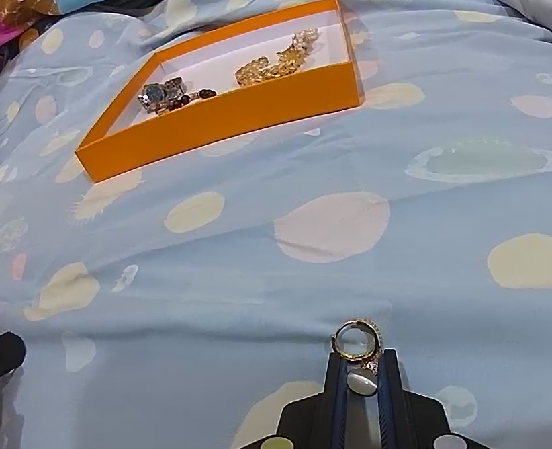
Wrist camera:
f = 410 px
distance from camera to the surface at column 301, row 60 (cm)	33.3
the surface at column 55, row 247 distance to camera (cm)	25.4
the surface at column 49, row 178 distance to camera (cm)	35.1
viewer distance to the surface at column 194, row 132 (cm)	26.9
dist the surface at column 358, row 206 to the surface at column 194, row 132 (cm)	13.9
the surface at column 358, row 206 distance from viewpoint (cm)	17.8
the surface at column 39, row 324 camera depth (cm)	20.4
